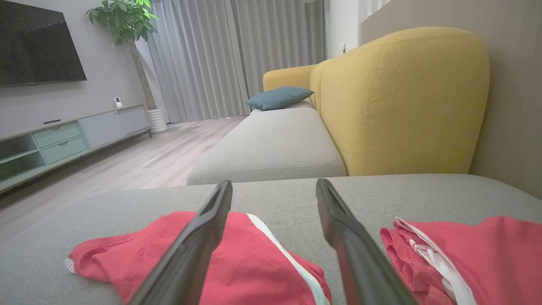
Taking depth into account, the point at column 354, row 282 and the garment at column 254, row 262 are 0.17 m apart.
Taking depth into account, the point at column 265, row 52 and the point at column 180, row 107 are 1.89 m apart.
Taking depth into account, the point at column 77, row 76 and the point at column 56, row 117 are 0.53 m apart.
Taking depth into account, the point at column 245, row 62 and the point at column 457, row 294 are 3.92 m apart.
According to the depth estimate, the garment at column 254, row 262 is 0.21 m from the camera.
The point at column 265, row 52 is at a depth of 3.44 m.
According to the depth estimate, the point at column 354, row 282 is 0.06 m from the camera.
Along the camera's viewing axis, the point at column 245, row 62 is 3.54 m out.
